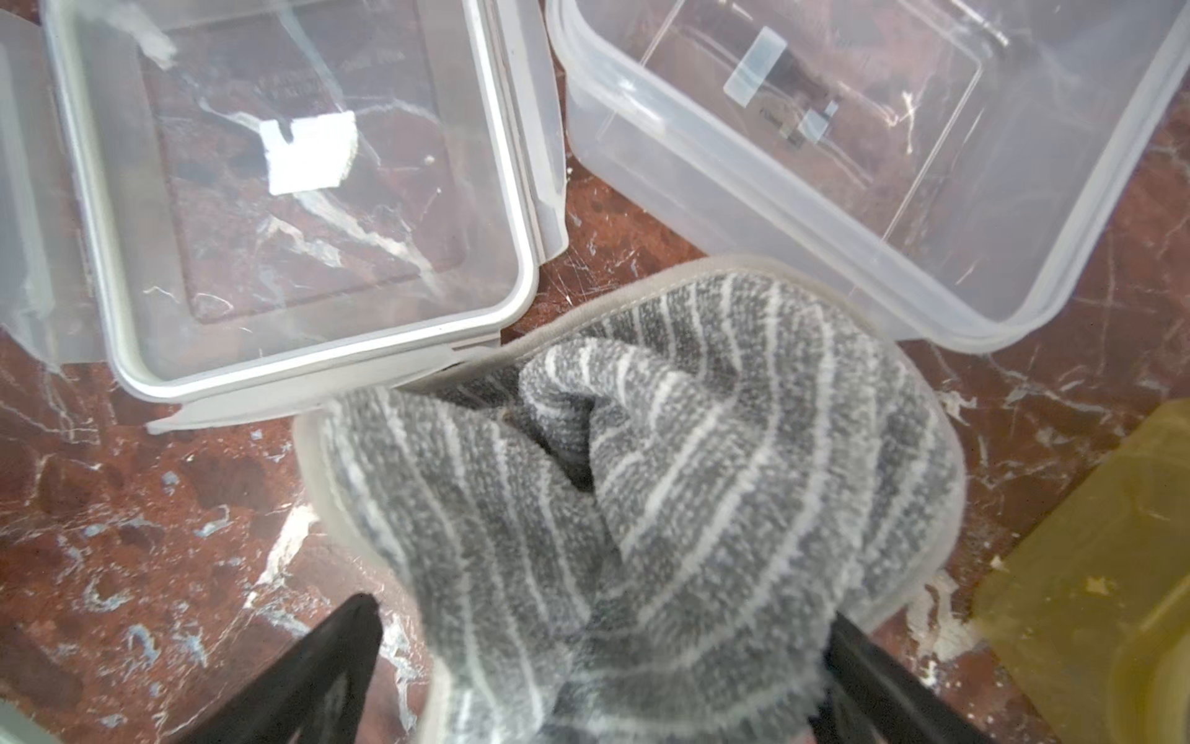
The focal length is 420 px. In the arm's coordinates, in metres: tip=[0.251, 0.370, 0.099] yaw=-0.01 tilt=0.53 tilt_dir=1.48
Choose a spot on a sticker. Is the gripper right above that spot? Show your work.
Sticker: pixel (758, 63)
Going straight down, the gripper lands at: (573, 513)
Gap right in the image ≈ 0.082 m
Gap up in the image ≈ 0.190 m
Image right, in the arm's axes = (cos(yaw), sin(yaw)) = (cos(-0.01), sin(-0.01)) = (1.000, -0.010)
Image up, in the arm's axes = (-sin(yaw), cos(yaw)) = (0.010, 1.000)
Move = gap right · image right + gap up · image up = 0.082 · (1.000, -0.010) + 0.190 · (0.010, 1.000) = (0.084, 0.189) m
New position = tip + move = (0.251, 0.370) + (0.084, 0.189) = (0.335, 0.559) m
Distance to move = √(0.084² + 0.189²) = 0.207 m
Lined up (within 0.02 m)? 0.207 ≥ 0.02, so no
